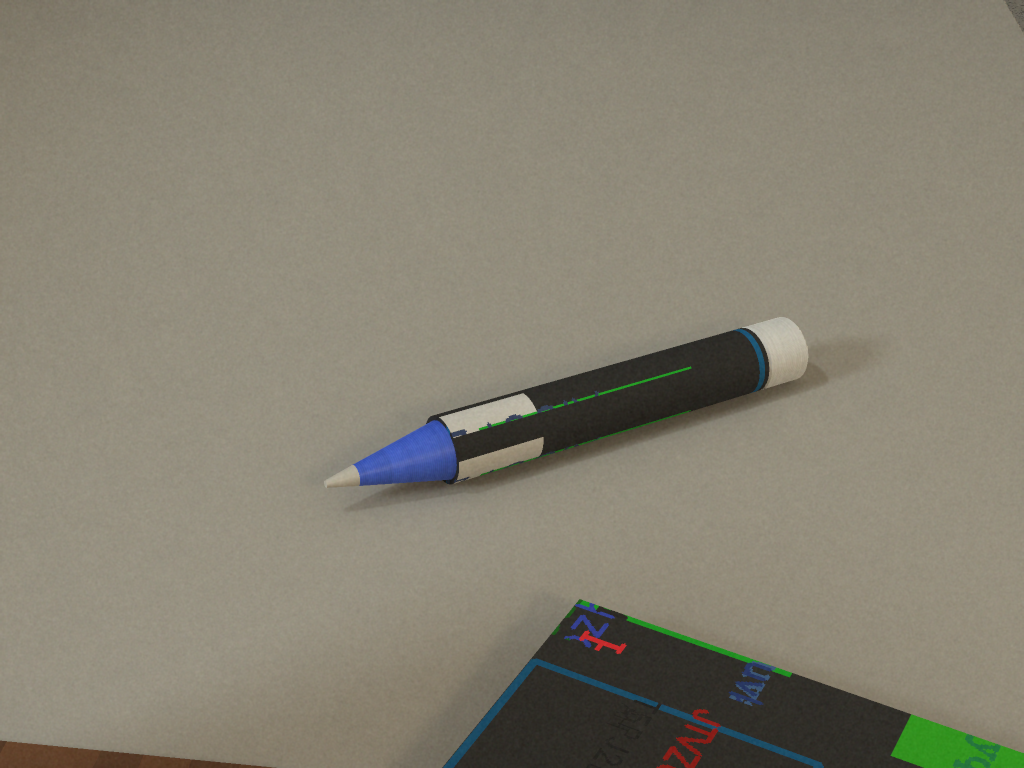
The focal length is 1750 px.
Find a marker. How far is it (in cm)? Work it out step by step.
Pixel: (586, 407)
Endpoints: (556, 381), (574, 446)
Apparent span = sqrt((574 - 556)**2 + (446 - 381)**2) = 67 px
True span ~ 1.8 cm
Depth = focal length * true span / apparent span = 1750 * 1.8 / 67 = 47.0 cm
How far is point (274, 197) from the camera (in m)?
0.589
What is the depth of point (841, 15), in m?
0.761
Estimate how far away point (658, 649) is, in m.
0.373
